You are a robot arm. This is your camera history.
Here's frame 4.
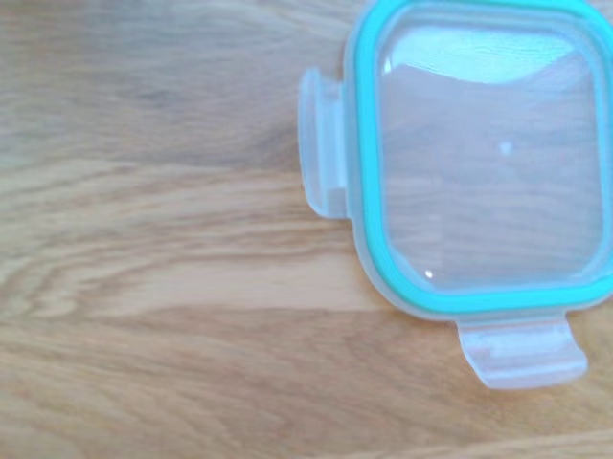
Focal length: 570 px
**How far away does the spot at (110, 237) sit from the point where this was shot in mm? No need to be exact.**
194 mm.

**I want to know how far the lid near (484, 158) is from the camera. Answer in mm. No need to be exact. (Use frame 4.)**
236 mm.

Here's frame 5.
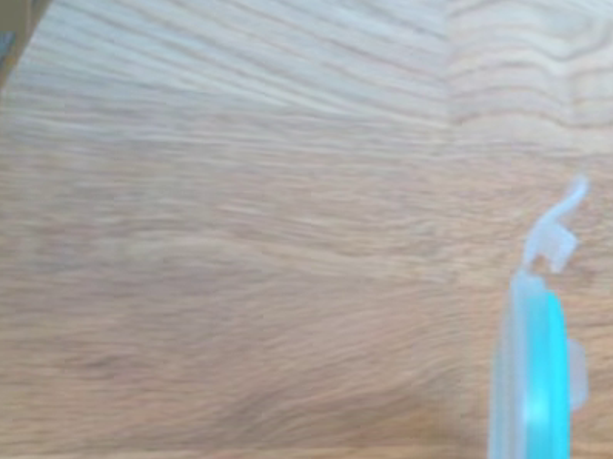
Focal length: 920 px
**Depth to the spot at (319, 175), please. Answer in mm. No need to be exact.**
279 mm.

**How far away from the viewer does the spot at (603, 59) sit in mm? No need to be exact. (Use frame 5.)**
338 mm.

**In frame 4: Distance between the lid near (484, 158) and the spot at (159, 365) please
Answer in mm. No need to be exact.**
149 mm.

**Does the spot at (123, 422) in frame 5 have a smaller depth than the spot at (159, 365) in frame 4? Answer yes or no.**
No.

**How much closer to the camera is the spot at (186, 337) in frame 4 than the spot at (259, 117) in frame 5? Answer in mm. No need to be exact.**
75 mm.

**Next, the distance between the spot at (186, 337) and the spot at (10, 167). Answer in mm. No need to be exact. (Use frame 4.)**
79 mm.

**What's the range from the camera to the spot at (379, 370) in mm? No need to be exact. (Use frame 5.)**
276 mm.

